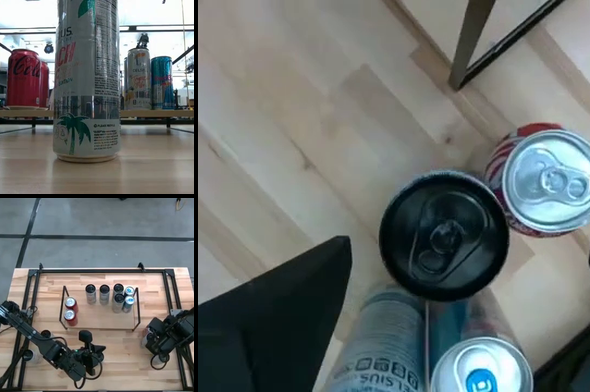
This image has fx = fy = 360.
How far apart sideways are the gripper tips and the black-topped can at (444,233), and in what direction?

Left: 0.011 meters

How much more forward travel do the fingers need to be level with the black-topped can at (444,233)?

0.036 meters

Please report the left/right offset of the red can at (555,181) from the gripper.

Right: 0.044 meters

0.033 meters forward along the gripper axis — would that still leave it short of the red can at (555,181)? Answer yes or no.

Yes

